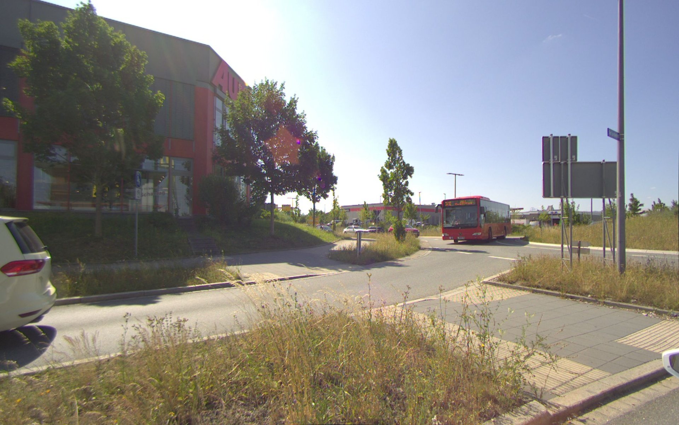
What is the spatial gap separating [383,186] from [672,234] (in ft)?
43.2

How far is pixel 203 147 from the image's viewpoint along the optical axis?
2249cm

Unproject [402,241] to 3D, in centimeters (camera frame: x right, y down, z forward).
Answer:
(306, 128, 1763)

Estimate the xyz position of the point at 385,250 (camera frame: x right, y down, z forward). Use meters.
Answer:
(1.84, 1.45, 14.72)

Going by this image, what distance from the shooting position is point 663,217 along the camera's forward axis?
20.5 meters

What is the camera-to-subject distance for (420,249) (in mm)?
16580

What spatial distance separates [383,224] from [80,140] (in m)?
57.0

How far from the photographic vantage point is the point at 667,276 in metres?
6.96

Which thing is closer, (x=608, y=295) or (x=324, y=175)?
(x=608, y=295)

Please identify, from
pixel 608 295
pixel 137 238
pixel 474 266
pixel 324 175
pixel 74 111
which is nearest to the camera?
pixel 608 295

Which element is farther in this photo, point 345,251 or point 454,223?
point 454,223

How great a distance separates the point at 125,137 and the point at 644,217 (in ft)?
91.0

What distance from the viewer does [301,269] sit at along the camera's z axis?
35.3ft

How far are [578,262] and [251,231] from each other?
15388 millimetres

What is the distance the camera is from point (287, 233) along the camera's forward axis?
20087 millimetres

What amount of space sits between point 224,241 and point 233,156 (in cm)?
415

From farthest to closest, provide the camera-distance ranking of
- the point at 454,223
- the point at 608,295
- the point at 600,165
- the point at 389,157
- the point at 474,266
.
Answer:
1. the point at 454,223
2. the point at 389,157
3. the point at 474,266
4. the point at 600,165
5. the point at 608,295

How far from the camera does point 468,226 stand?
22.2 metres

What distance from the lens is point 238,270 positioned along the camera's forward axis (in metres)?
10.3

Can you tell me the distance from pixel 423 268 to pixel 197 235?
10.3 meters

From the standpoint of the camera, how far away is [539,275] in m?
7.61

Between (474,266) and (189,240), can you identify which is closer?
(474,266)

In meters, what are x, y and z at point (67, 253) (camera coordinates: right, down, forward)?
(-3.54, 0.48, 4.49)
